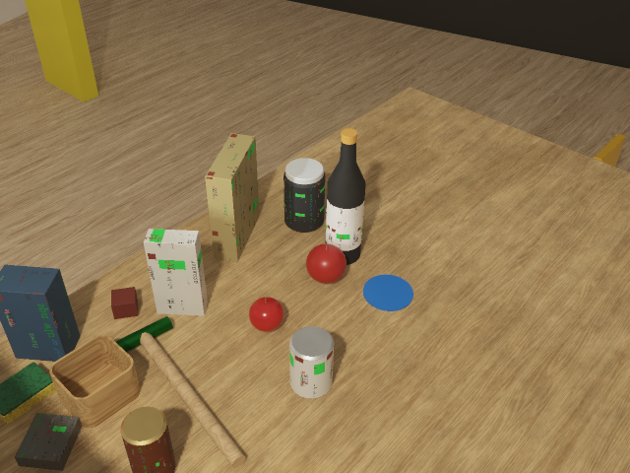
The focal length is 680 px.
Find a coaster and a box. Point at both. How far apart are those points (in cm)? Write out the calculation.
Coaster: at (388, 293), depth ≈ 136.6 cm
Box: at (232, 196), depth ≈ 132.4 cm
Gap across the image ≈ 36.3 cm
Depth gap = 136.6 - 132.4 = 4.2 cm
Distance = √(gap across the image² + depth gap²) = √(36.3² + 4.2²) = 36.5 cm
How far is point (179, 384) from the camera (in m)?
1.160
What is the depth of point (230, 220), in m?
1.363
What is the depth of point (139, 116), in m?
3.181
